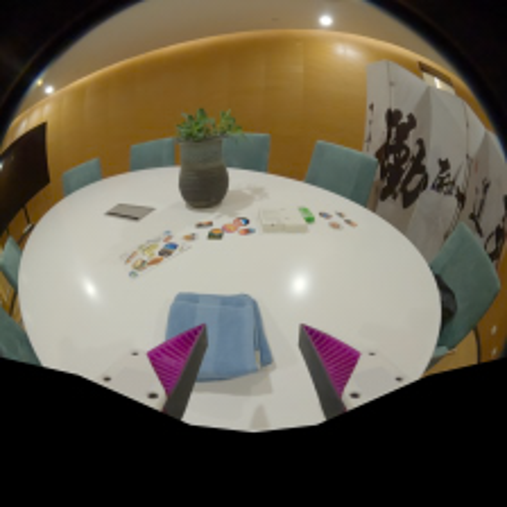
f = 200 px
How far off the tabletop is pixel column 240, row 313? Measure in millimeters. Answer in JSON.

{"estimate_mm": 26}

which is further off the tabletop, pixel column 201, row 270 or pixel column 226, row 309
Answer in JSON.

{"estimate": "pixel column 226, row 309"}

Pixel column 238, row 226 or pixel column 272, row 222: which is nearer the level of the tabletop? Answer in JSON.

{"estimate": "pixel column 238, row 226"}

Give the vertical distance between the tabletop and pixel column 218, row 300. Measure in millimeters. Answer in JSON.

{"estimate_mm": 30}

